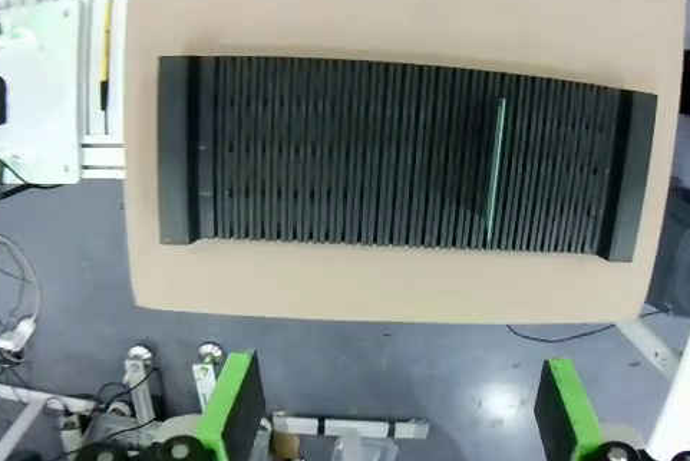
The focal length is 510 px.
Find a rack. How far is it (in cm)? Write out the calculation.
Position in the image: (336, 152)
Edges: (401, 246), (408, 64)
Size in pixels = √((408 − 401)² + (246 − 64)²) = 182 px
Actual size ≈ 17.6 cm
Distance from the camera = focal length × actual size ÷ size in pixels = 510 × 17.6 ÷ 182 = 49.3 cm
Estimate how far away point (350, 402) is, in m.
1.616
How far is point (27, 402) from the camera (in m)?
1.509
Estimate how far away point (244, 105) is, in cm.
45.7
